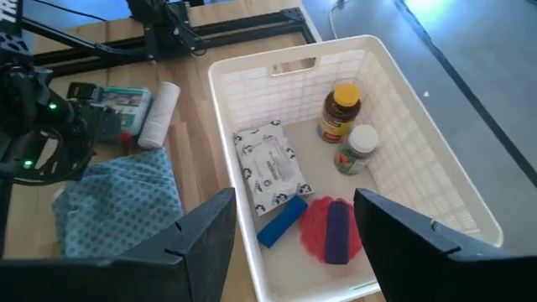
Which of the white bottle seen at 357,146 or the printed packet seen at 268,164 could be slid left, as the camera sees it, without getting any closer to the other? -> the printed packet
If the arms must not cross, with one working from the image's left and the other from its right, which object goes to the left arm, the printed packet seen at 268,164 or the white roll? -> the white roll
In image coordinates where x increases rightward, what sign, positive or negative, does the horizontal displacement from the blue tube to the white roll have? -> negative
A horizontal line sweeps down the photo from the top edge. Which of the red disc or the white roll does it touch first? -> the white roll
